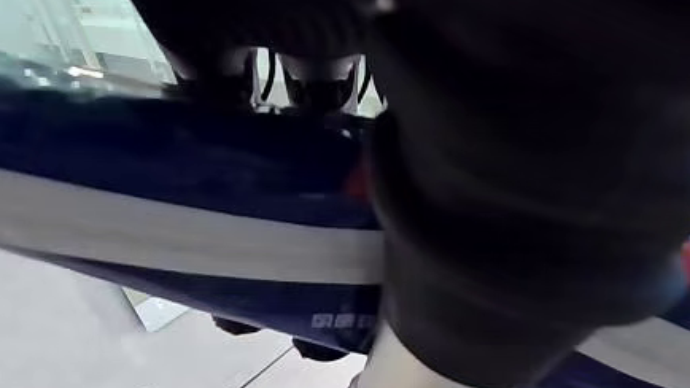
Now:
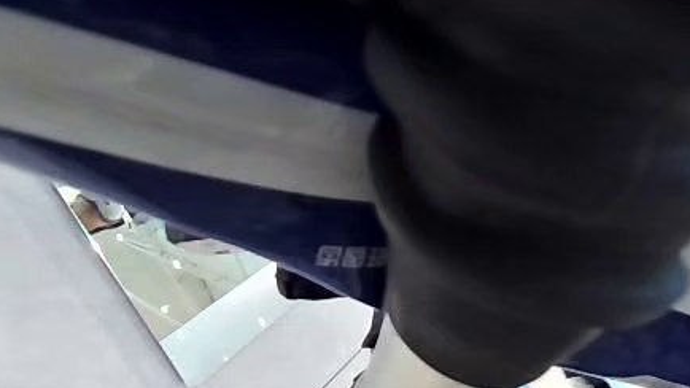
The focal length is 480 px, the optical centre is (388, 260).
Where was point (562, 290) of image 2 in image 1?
on the gripper
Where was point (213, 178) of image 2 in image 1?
moved
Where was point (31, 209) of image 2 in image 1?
out of view
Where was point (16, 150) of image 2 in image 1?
moved
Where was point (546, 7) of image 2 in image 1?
on the gripper
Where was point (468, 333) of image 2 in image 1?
on the gripper
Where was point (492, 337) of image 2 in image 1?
on the gripper
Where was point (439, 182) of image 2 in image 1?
on the gripper
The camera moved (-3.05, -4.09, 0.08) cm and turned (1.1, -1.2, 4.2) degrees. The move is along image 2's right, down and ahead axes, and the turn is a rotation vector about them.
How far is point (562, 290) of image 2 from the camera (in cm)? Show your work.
Same point in image 1: it moves with the camera, so can't triangulate
Estimated depth ~ 6.1 cm
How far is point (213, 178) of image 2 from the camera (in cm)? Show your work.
Same point in image 1: it moved, so can't triangulate
Estimated depth ~ 6.9 cm
